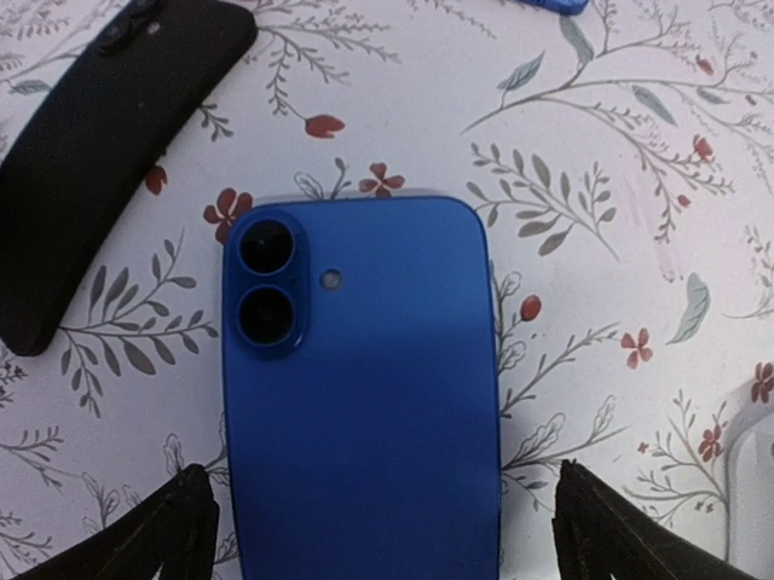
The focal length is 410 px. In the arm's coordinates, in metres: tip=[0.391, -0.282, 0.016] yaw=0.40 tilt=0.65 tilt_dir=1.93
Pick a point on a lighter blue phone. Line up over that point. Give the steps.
Lighter blue phone: at (360, 367)
Spot straight below the gripper: (384, 489)
Gap right in the image ≈ -0.005 m
Gap up in the image ≈ 0.031 m
Image right, in the arm's axes = (cos(yaw), sin(yaw)) = (cos(0.40), sin(0.40)) = (0.921, 0.389)
Image up, in the arm's axes = (-sin(yaw), cos(yaw)) = (-0.389, 0.921)
Move = gap right * image right + gap up * image up = -0.005 * (0.921, 0.389) + 0.031 * (-0.389, 0.921) = (-0.017, 0.027) m
Goal = tip + move = (0.391, -0.282) + (-0.017, 0.027) = (0.374, -0.255) m
Length of the move = sqrt((-0.017)^2 + 0.027^2) = 0.032 m
Lined up before the move (within 0.02 m)? 0.032 >= 0.02, so no
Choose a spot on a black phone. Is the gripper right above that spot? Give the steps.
Black phone: at (85, 151)
Spot straight below the gripper: (384, 489)
Gap right in the image ≈ -0.101 m
Gap up in the image ≈ 0.099 m
Image right, in the arm's axes = (cos(yaw), sin(yaw)) = (cos(0.40), sin(0.40)) = (0.921, 0.389)
Image up, in the arm's axes = (-sin(yaw), cos(yaw)) = (-0.389, 0.921)
Move = gap right * image right + gap up * image up = -0.101 * (0.921, 0.389) + 0.099 * (-0.389, 0.921) = (-0.132, 0.052) m
Goal = tip + move = (0.391, -0.282) + (-0.132, 0.052) = (0.259, -0.230) m
Length of the move = sqrt((-0.132)^2 + 0.052^2) = 0.142 m
Lined up (within 0.02 m)? 0.142 >= 0.02, so no
